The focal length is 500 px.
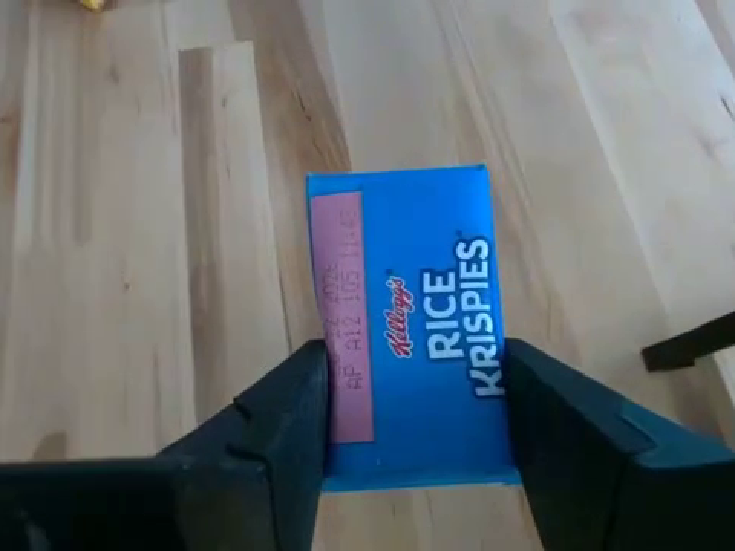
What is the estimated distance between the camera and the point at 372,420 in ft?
0.329

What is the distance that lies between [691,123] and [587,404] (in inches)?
10.42

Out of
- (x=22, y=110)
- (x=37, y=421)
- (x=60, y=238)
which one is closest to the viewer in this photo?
(x=37, y=421)

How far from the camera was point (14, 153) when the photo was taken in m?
0.271

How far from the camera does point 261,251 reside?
0.819 feet

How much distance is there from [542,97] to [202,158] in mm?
190

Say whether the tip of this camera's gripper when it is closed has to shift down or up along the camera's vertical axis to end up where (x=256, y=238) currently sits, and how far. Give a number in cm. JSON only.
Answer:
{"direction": "up", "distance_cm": 3.8}

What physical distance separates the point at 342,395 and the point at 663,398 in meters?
0.187

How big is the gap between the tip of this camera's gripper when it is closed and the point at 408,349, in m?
0.007

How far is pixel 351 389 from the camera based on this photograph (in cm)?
10.2

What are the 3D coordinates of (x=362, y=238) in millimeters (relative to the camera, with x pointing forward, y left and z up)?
(112, 1, 8)

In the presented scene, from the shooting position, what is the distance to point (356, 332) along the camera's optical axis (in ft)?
0.346

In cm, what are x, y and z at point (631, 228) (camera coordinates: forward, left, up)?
(24.9, -13.4, 2.4)

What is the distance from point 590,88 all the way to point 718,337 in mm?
164

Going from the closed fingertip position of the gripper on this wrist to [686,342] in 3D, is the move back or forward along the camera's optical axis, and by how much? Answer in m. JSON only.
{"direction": "forward", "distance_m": 0.084}

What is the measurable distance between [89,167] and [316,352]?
233mm

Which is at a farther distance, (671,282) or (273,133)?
(273,133)

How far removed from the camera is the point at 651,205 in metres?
0.253

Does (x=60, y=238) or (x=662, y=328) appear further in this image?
(x=60, y=238)

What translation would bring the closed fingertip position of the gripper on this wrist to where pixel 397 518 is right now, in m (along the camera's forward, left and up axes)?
(0.100, -0.001, -0.084)

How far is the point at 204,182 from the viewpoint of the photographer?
0.863 feet

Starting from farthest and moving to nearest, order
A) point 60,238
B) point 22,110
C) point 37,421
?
point 22,110 > point 60,238 > point 37,421

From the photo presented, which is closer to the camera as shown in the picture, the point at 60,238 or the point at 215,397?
the point at 215,397

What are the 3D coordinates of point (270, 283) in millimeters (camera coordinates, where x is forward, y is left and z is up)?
(244, 47, -4)

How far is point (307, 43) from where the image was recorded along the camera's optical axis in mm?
292

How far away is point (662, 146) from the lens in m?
0.265

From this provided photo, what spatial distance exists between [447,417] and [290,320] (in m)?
0.148
